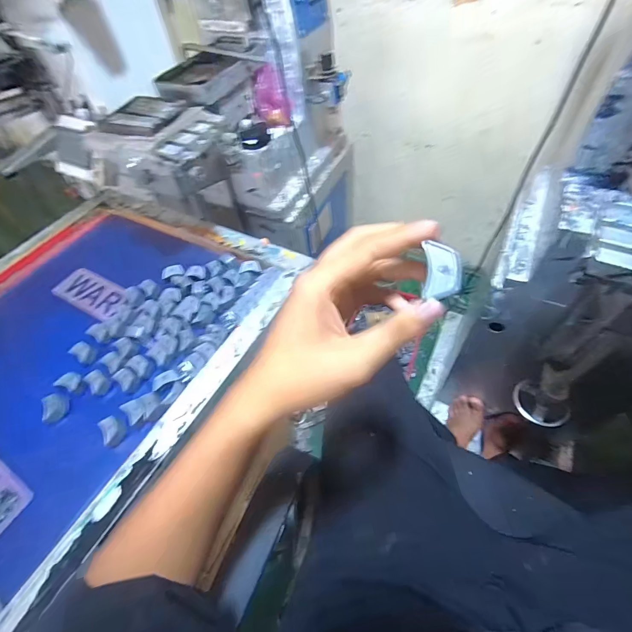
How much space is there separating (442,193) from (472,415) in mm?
762

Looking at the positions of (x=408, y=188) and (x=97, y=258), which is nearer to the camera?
(x=97, y=258)

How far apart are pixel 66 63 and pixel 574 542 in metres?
1.28

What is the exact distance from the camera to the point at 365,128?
1148 mm

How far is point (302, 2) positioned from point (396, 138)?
2.058ft

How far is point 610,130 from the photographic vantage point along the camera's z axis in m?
0.50

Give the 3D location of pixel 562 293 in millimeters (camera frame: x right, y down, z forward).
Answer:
(405, -37, 559)

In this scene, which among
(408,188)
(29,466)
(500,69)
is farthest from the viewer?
(408,188)

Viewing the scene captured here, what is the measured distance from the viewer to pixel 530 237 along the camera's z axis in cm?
60.7

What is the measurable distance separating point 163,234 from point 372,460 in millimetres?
596

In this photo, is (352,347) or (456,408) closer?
(352,347)

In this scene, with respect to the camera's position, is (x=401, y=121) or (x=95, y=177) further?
(x=401, y=121)

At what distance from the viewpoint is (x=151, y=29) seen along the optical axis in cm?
84.9

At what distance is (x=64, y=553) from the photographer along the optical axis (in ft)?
1.21

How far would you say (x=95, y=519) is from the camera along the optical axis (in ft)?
1.26

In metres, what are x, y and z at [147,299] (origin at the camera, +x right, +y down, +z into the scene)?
(-0.290, -0.028, 0.588)

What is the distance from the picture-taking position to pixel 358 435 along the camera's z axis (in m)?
0.50

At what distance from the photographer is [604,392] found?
3.684 feet

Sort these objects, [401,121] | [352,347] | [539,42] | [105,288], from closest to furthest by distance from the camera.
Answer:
[352,347]
[105,288]
[539,42]
[401,121]

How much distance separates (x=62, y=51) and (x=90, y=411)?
78.1cm

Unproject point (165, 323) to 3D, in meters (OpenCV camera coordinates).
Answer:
(-0.249, 0.012, 0.563)

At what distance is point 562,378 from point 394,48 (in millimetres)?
950

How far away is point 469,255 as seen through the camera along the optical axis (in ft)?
4.23
